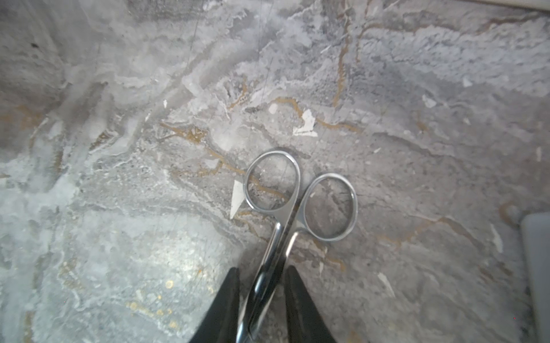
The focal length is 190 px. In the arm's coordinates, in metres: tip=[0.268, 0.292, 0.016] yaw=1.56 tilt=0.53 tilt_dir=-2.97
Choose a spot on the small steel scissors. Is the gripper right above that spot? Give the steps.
Small steel scissors: at (273, 246)
Going straight down, the gripper lands at: (260, 273)
Error right in the picture ≈ 0.007 m
Error up in the picture ≈ 0.013 m
Picture right, in the arm's axes = (cos(yaw), sin(yaw)) = (cos(1.56), sin(1.56)) = (0.011, 1.000)
Picture up, in the arm's axes = (-sin(yaw), cos(yaw)) = (-1.000, 0.011)
Move = error right × picture right + error up × picture up = 0.007 × (0.011, 1.000) + 0.013 × (-1.000, 0.011) = (-0.013, 0.007) m
Target = tip + move = (0.268, 0.292) + (-0.013, 0.007) = (0.255, 0.299) m
Length of the move = √((-0.013)² + 0.007²) = 0.015 m
Lined up (within 0.02 m)? 0.015 < 0.02, so yes
